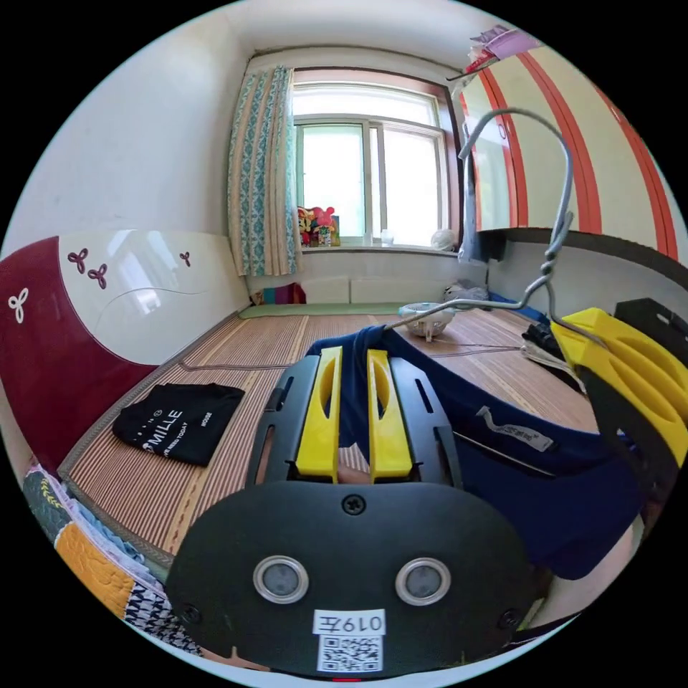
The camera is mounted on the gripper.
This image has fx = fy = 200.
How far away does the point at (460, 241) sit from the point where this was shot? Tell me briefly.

The point at (460, 241) has a depth from the camera of 203.4 centimeters.

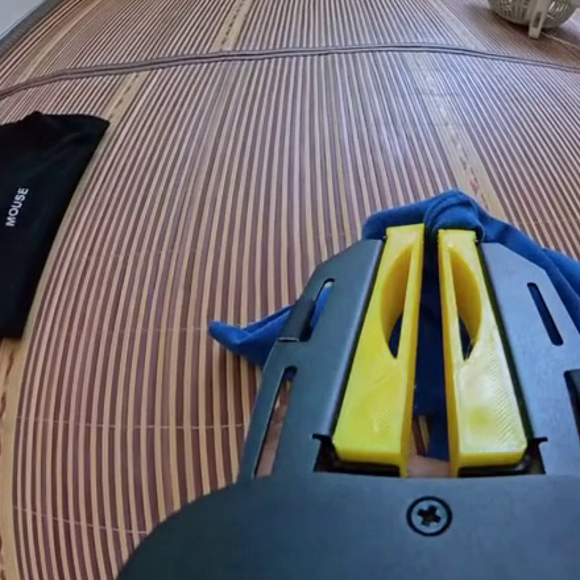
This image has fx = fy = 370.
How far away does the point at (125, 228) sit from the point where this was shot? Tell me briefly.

The point at (125, 228) has a depth from the camera of 45.6 centimeters.

